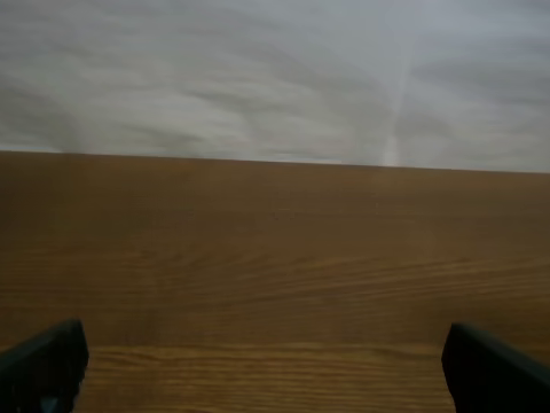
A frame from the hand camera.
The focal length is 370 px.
Quick one: depth of point (288,266) (centimetres)? Number only.
40.3
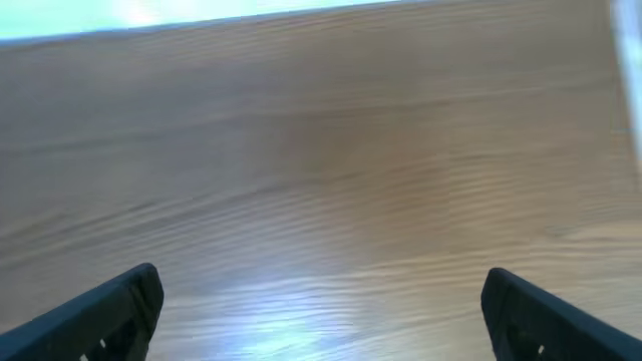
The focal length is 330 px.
Quick one: depth of point (121,124) (centimetres)? Number only.
44.0
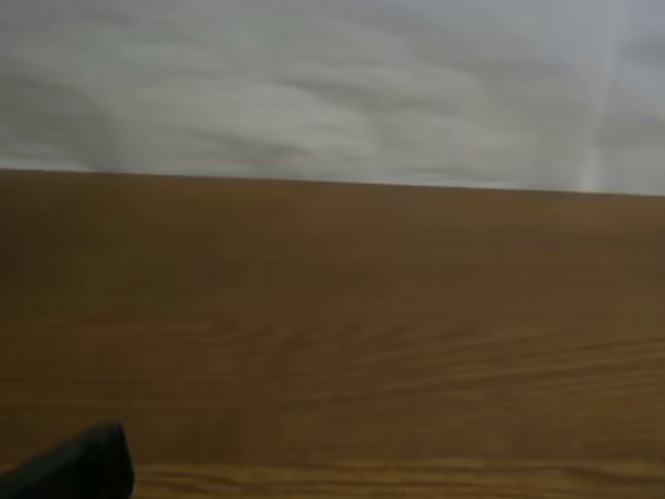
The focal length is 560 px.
Quick one: depth of point (231,350) (centimetres)? Number only.
39.0
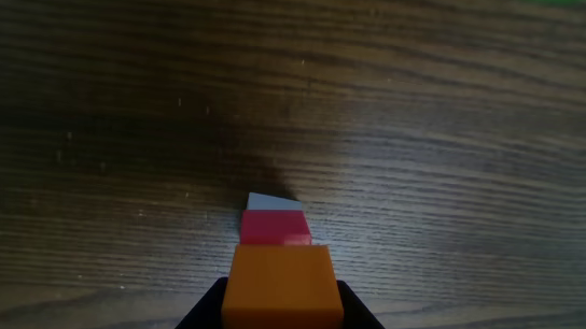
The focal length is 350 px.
Quick one: depth of point (389,96) (centimetres)? Number only.
17.0
